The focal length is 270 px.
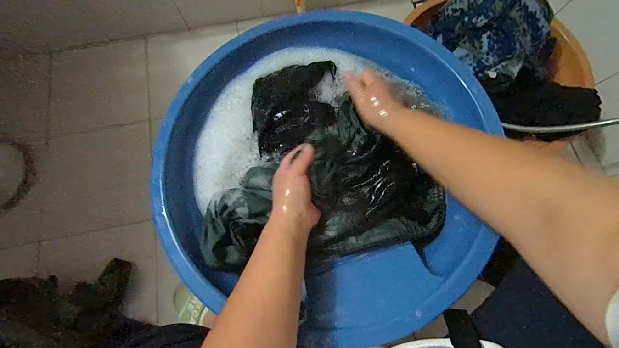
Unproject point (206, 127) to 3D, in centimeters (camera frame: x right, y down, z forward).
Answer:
(-17.4, -7.9, 45.5)

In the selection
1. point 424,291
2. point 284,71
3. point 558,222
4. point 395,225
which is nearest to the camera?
point 558,222

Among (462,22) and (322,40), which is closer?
(322,40)

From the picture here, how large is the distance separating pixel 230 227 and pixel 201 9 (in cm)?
82.1

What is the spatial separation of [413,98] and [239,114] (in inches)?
11.79

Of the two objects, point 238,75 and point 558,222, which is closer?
point 558,222

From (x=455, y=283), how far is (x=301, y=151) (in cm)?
25.5

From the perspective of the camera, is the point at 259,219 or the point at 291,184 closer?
the point at 291,184

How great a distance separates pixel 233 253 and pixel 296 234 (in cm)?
10.6

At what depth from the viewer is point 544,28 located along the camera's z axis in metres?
0.587

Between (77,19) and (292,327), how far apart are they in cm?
95.6

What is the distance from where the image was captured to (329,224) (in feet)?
1.178

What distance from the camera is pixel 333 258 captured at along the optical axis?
0.358 metres

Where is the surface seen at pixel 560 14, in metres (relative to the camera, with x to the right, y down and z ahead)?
(0.821, -0.520, 0.879)

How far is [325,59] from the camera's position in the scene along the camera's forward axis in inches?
19.15

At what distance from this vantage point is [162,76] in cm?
80.3

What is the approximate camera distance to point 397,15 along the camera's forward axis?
978 millimetres

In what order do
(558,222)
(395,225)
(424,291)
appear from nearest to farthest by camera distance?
(558,222) < (424,291) < (395,225)

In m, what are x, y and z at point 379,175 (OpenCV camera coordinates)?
(0.102, 0.002, 0.397)

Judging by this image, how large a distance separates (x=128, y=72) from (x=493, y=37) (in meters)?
1.019

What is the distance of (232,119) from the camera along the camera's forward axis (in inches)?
18.14

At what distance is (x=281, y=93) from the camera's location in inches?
17.41

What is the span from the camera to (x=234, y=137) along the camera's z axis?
0.452m
